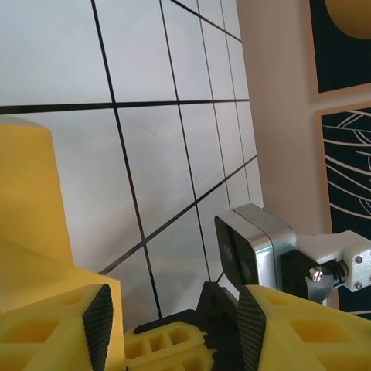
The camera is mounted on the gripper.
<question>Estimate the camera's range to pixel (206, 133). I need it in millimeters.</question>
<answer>roughly 355 millimeters</answer>
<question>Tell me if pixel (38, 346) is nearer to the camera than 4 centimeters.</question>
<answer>no</answer>
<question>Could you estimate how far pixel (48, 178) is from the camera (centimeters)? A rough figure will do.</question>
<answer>roughly 15 centimeters</answer>
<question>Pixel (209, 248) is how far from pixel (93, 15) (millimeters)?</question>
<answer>roughly 245 millimeters</answer>
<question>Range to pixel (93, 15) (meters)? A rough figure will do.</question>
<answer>roughly 0.19 meters</answer>
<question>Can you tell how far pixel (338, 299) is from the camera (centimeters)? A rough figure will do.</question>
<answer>roughly 66 centimeters</answer>
